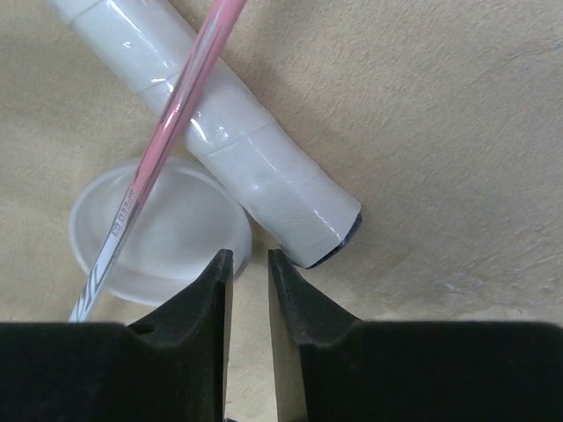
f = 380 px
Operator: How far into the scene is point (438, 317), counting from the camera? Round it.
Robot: 17 cm.
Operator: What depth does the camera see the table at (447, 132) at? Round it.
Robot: 13 cm.
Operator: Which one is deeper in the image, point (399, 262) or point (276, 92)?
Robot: Point (399, 262).
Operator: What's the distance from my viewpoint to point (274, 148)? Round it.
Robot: 12 cm.
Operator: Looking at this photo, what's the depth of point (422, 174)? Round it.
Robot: 14 cm.
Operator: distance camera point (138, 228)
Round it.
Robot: 15 cm.
